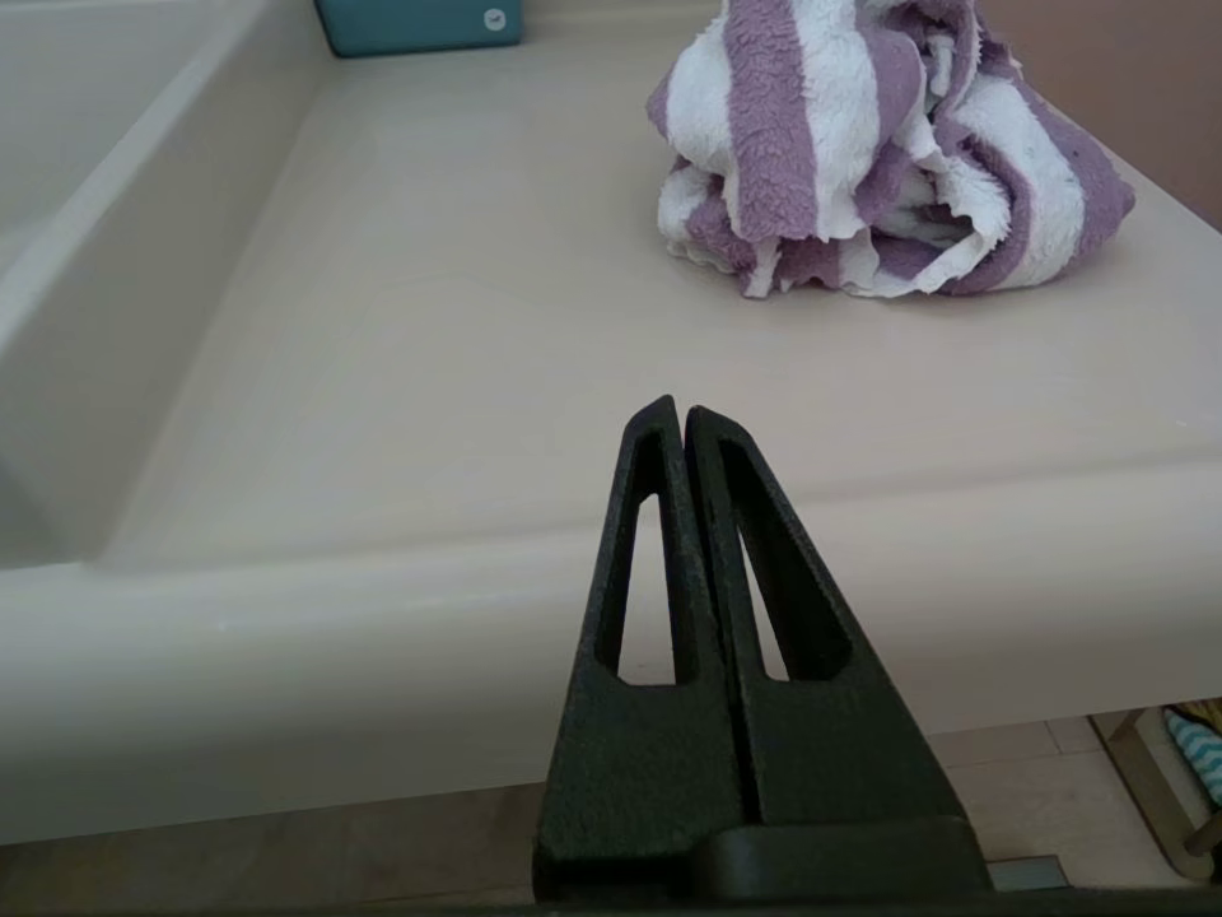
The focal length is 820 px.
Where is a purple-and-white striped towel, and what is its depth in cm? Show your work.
Pixel: (884, 176)
Endpoints: (674, 148), (1100, 148)
Apparent size = 1100 − 674 = 426 px
Actual size ≈ 13.7 cm
Depth = focal length × actual size ÷ apparent size = 820 × 13.7 ÷ 426 = 26.4 cm
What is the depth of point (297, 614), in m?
0.185
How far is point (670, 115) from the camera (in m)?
0.245
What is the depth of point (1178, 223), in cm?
29.2
